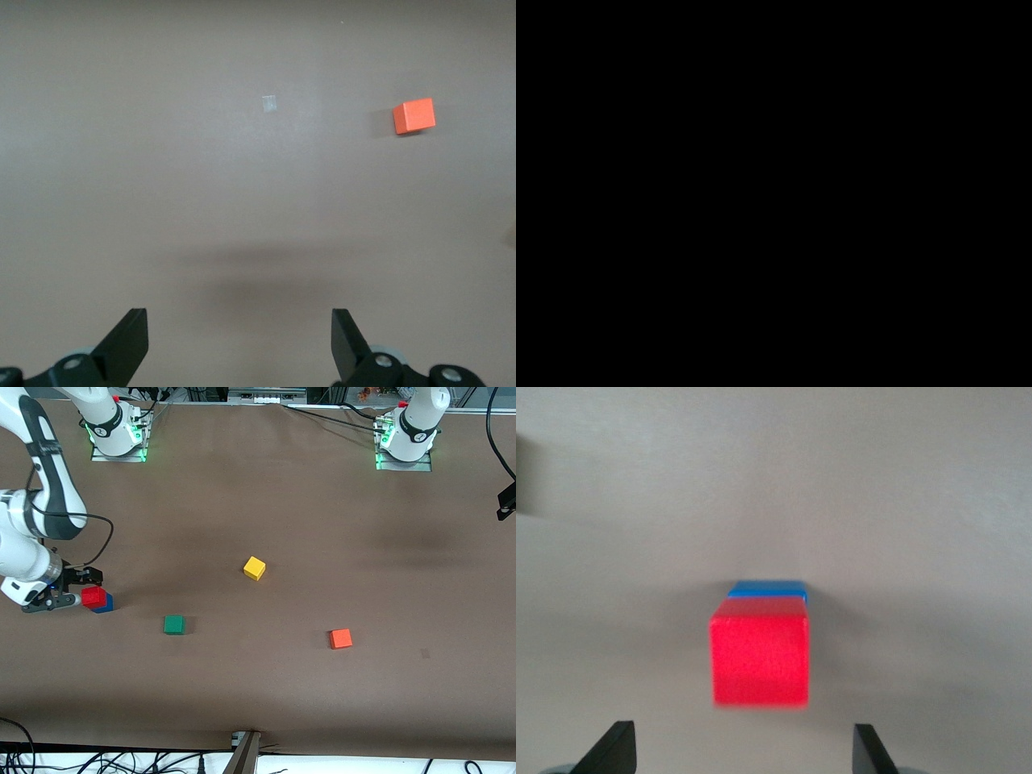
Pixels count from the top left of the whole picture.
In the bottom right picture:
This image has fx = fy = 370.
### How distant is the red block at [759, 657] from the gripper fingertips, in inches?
About 1.5in straight-line.

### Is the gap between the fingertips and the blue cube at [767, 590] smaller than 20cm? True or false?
True.

